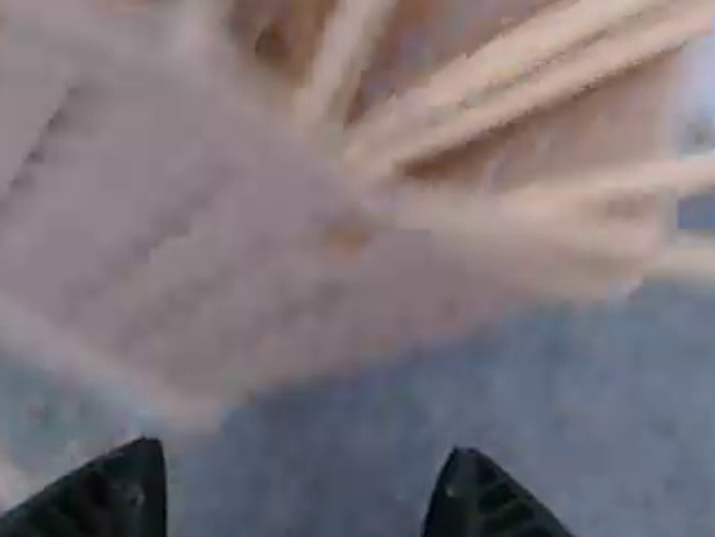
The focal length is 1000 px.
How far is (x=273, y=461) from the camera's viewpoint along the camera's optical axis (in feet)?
0.933

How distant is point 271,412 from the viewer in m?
0.288

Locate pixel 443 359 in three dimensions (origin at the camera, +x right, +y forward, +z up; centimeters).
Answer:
(2.7, 32.7, -2.9)

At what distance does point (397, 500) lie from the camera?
11.87 inches

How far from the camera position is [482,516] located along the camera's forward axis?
11.8cm

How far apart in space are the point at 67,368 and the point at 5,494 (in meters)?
0.037

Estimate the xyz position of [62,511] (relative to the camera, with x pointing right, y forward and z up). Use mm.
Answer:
(-34, 111, -28)

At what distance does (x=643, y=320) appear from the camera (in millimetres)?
380

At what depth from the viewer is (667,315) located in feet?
1.270

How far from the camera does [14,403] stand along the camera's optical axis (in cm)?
25.4

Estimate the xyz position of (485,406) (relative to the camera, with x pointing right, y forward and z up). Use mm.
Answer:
(40, 330, -44)

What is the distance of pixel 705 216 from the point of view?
1.434 ft

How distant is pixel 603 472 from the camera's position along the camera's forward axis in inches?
13.66
